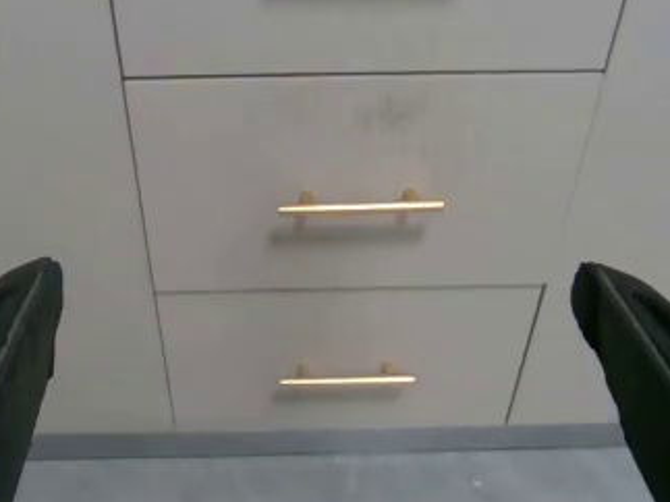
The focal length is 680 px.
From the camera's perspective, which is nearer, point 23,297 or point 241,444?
point 23,297

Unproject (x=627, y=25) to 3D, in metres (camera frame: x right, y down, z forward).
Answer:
(0.245, -0.189, 0.610)

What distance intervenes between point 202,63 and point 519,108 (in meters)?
0.288

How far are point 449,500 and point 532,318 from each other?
0.849 ft

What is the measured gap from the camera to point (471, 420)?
0.901m

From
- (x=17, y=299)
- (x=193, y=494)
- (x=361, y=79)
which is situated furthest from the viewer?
(x=193, y=494)

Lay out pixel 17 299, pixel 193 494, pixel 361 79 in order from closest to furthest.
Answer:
pixel 17 299, pixel 361 79, pixel 193 494

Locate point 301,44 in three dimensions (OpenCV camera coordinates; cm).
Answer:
(-3.0, -17.3, 58.2)

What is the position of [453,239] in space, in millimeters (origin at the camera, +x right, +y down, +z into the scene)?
(120, -11, 719)

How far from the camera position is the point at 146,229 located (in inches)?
26.34

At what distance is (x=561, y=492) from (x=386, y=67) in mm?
593

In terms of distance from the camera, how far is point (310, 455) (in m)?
0.899

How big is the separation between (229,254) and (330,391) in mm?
245

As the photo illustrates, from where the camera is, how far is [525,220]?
2.350 feet

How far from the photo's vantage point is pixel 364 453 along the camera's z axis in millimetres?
903

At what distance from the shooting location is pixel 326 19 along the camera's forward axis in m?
0.573

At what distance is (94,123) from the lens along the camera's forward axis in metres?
0.600

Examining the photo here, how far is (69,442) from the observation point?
867 mm

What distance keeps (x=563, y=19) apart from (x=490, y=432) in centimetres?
54.9

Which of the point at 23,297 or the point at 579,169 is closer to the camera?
the point at 23,297

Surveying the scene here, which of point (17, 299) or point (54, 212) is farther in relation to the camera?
point (54, 212)

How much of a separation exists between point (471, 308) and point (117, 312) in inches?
15.60

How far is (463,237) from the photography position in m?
0.719
